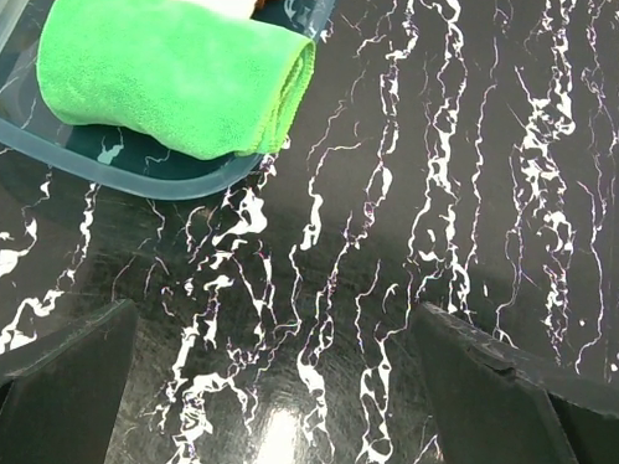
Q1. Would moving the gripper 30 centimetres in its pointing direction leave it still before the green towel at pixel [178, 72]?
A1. no

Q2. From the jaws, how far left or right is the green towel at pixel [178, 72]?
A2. 0.065 metres to the left, roughly.

